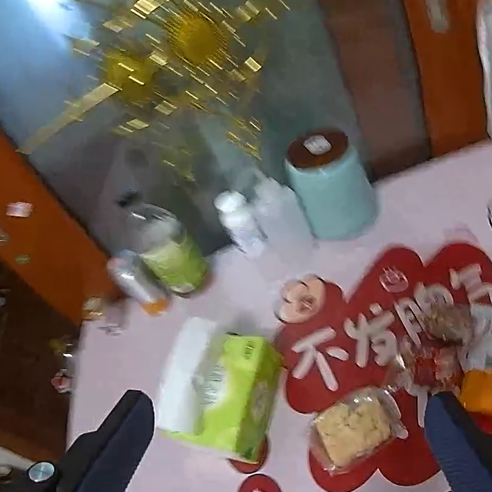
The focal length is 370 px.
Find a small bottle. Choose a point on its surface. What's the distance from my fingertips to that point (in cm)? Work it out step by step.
Where the fingertips would meet: at (284, 392), depth ≈ 13.1 cm
Small bottle: at (238, 222), depth ≈ 52.2 cm
Ahead = object depth − fingertip depth = 52.2 − 13.1 = 39.1 cm
Right of the fingertips ≈ -6.6 cm
Down from the fingertips ≈ -13.9 cm
Straight-line distance = √(ahead² + right² + down²) = √(39.1² + (-6.6)² + (-13.9)²) = 42.0 cm
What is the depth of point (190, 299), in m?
0.58
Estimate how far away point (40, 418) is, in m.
1.13
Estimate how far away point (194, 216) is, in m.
0.61
